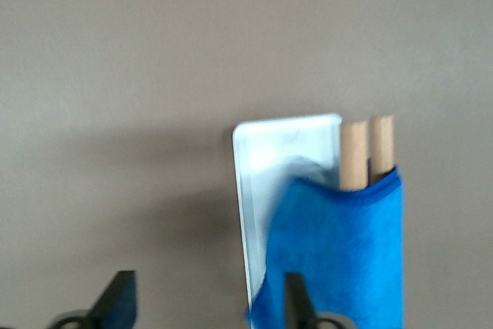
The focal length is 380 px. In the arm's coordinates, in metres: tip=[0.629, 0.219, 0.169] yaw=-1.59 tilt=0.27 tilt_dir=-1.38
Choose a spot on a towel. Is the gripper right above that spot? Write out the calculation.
Towel: pixel (340, 237)
Going straight down, the gripper lands at: (169, 227)
Offset right in the picture ≈ 0.092 m
Offset up in the picture ≈ 0.012 m, after correcting for the viewing angle (in raw pixels, the point is below the landing spot)
Picture right, in the arm's axes = (cos(yaw), sin(yaw)) = (cos(-1.59), sin(-1.59)) = (-0.019, -1.000)
Picture up, in the arm's axes = (-sin(yaw), cos(yaw)) = (1.000, -0.019)
Move = offset right × picture right + offset up × picture up = 0.092 × (-0.019, -1.000) + 0.012 × (1.000, -0.019) = (0.010, -0.092) m
New position = tip + move = (0.629, 0.219) + (0.010, -0.092) = (0.639, 0.127) m
Distance to move = √(0.010² + (-0.092)²) = 0.093 m
Lined up (within 0.02 m)? 0.093 ≥ 0.02, so no
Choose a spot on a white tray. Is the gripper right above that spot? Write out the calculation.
White tray: pixel (277, 149)
Going straight down, the gripper lands at: (169, 227)
Offset right in the picture ≈ 0.098 m
Offset up in the picture ≈ 0.067 m
Picture right, in the arm's axes = (cos(yaw), sin(yaw)) = (cos(-1.59), sin(-1.59)) = (-0.019, -1.000)
Picture up, in the arm's axes = (-sin(yaw), cos(yaw)) = (1.000, -0.019)
Move = offset right × picture right + offset up × picture up = 0.098 × (-0.019, -1.000) + 0.067 × (1.000, -0.019) = (0.065, -0.099) m
New position = tip + move = (0.629, 0.219) + (0.065, -0.099) = (0.694, 0.120) m
Distance to move = √(0.065² + (-0.099)²) = 0.118 m
Lined up (within 0.02 m)? 0.118 ≥ 0.02, so no
